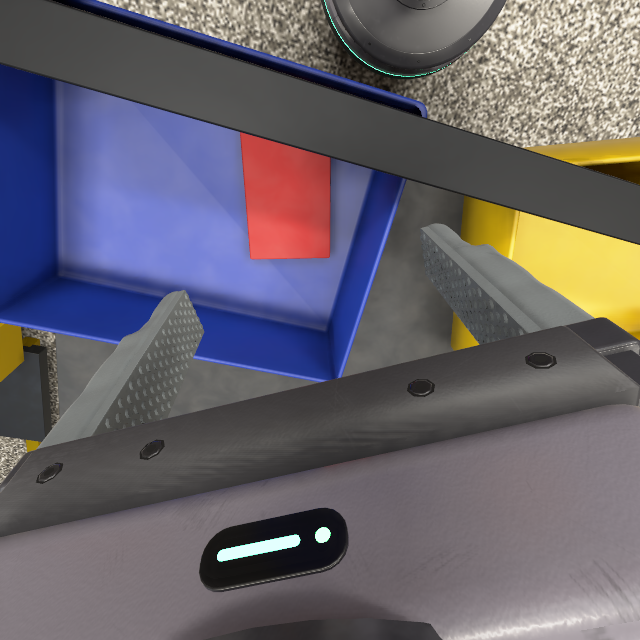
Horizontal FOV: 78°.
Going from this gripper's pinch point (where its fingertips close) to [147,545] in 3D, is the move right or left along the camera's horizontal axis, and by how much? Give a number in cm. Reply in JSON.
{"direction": "left", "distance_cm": 1.7}

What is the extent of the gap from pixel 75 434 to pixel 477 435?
9.8 cm

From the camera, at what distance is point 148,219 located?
16.77 inches

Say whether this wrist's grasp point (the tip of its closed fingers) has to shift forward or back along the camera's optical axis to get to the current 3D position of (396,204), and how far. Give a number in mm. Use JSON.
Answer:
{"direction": "forward", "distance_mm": 139}

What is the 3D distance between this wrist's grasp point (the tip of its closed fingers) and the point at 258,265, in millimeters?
281

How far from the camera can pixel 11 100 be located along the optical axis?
32.0 centimetres

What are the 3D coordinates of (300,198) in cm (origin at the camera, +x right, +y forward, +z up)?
(-2.1, 41.3, 12.8)

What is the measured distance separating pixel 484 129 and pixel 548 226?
0.91m

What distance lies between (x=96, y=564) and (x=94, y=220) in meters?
0.45

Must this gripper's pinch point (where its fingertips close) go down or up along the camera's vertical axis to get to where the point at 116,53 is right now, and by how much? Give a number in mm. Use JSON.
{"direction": "up", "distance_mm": 142}

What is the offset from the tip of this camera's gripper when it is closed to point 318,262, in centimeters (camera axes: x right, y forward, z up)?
(0.5, 27.2, 4.9)

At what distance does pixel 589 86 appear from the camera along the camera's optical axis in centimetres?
115.8

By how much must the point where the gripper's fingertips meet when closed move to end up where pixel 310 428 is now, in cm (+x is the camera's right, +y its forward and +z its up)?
(0.5, -11.8, -3.6)

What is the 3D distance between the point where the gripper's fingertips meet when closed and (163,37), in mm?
180

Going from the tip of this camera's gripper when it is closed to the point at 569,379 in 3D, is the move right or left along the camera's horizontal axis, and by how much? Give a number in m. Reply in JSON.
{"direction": "right", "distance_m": 0.046}

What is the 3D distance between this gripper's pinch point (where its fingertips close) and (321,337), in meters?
0.29

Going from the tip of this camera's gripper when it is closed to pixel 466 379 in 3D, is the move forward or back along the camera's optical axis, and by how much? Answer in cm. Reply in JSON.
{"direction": "back", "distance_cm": 11.7}

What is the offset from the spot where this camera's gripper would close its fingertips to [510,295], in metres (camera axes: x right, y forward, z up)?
(0.058, -0.078, -0.011)

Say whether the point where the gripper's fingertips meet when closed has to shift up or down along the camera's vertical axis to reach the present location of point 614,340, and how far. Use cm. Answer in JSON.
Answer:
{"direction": "down", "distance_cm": 2.2}

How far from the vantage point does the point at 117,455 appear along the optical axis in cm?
7.3
